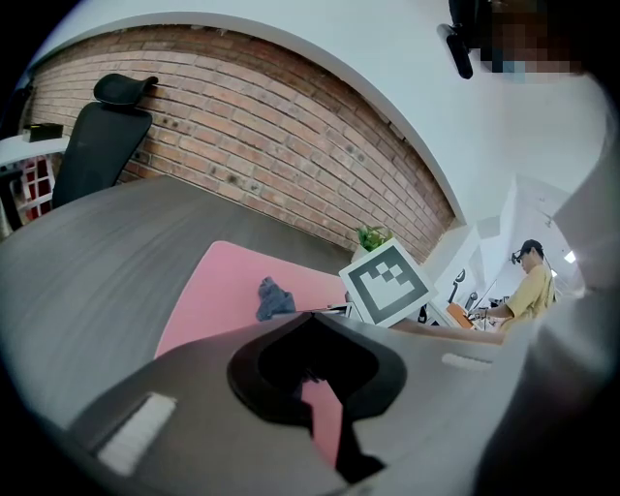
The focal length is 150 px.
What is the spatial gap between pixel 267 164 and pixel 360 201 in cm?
47.9

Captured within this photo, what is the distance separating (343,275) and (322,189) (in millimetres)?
580

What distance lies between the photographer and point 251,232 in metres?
0.428

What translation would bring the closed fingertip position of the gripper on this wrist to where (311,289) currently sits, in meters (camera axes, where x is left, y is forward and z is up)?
(0.008, 0.236, -0.059)

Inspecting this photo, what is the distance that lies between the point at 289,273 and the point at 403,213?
0.822 meters

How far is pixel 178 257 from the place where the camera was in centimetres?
20.7

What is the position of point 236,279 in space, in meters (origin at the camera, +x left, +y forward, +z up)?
(0.138, 0.249, -0.067)

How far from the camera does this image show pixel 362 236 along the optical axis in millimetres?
624

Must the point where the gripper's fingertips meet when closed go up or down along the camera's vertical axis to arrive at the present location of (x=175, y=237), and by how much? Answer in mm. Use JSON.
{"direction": "up", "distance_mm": 65}

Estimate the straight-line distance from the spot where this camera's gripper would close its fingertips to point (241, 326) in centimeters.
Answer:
14.4

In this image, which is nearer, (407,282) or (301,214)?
(407,282)

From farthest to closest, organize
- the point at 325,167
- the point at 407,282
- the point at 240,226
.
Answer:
the point at 325,167
the point at 240,226
the point at 407,282

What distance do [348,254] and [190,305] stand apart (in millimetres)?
709

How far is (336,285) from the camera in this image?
425 mm

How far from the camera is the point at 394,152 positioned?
622mm

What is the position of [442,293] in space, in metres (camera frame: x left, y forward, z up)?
(-1.271, 1.090, -0.483)

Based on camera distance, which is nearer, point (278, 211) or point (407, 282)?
point (407, 282)

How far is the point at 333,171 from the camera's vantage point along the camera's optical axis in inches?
24.18

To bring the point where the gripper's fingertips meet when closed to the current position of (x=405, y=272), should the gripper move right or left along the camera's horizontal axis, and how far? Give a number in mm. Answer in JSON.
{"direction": "right", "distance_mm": 71}

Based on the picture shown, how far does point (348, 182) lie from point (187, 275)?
68.6 cm

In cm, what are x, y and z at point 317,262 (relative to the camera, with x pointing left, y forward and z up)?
(-2.0, 49.5, -6.4)

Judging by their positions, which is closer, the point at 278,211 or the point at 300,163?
the point at 300,163

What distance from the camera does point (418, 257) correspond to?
1.054m

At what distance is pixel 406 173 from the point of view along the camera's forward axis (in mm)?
692

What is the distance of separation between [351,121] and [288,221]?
54.1 cm

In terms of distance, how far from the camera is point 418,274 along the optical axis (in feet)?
0.336

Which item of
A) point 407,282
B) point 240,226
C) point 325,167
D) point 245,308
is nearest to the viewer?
point 407,282
